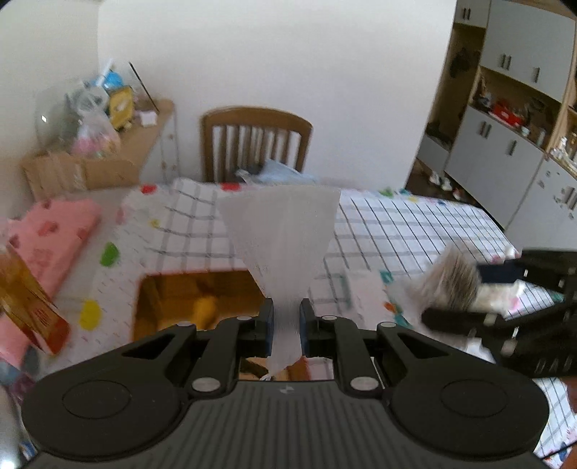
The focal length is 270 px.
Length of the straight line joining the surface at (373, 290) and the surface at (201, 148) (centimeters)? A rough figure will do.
100 centimetres.
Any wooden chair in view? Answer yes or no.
Yes.
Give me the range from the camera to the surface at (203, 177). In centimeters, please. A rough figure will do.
119 centimetres.
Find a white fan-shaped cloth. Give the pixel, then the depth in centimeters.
(280, 231), 15 centimetres
